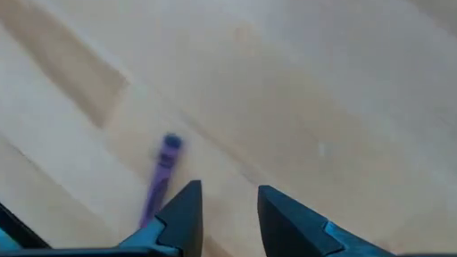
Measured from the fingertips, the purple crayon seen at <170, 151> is 44 millimetres away.
